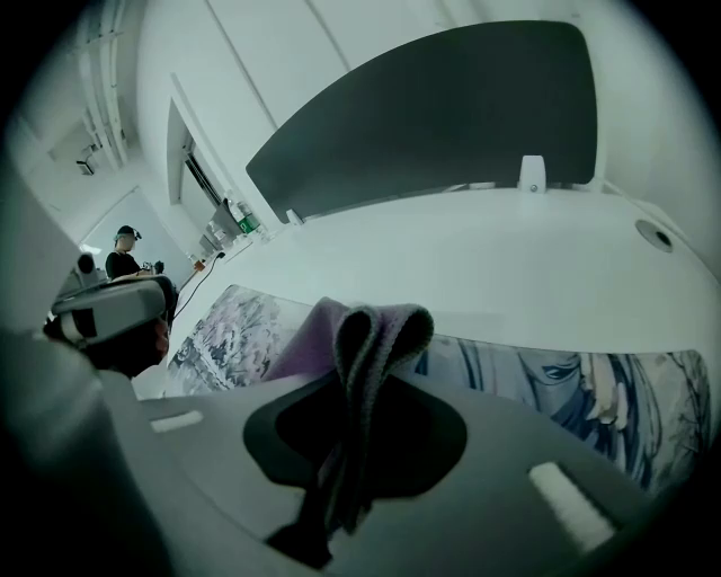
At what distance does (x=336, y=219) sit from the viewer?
40.3cm

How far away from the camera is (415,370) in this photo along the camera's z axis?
10.4 centimetres

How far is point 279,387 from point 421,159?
1.118 ft

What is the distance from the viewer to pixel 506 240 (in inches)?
5.75

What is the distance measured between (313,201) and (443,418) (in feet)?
1.606

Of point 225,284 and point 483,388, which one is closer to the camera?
point 483,388

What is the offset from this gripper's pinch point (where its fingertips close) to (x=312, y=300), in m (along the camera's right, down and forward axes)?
(-0.053, -0.031, 0.099)

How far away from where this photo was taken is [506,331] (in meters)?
0.093

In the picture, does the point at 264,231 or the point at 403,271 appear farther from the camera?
the point at 264,231

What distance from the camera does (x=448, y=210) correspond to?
0.231 metres

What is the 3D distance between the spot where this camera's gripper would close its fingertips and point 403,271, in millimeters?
111

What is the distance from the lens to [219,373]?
0.577 ft

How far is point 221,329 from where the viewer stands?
0.845 ft

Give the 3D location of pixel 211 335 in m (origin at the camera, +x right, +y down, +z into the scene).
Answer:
(-0.293, 0.103, 0.261)

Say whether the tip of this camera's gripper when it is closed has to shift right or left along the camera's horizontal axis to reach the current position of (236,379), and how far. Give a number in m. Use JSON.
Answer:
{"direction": "left", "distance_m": 0.141}

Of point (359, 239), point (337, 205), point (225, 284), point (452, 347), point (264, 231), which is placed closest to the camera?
point (452, 347)

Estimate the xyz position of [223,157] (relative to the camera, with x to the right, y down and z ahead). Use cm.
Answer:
(-65.4, -59.6, 56.5)

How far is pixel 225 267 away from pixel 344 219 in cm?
62.2

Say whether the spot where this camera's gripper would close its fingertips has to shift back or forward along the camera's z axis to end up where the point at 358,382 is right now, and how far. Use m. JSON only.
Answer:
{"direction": "back", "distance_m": 0.030}

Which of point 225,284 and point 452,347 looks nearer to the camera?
point 452,347

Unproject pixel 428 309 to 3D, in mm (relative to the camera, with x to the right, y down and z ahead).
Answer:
(56, 22, 134)

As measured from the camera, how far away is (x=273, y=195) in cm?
47.2

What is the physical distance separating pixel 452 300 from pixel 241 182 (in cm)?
97.1

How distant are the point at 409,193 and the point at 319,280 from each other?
0.264m

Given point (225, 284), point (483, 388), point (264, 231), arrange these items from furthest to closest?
point (264, 231) → point (225, 284) → point (483, 388)

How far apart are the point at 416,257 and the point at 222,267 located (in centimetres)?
88.6

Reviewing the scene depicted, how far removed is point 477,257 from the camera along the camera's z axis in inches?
5.85
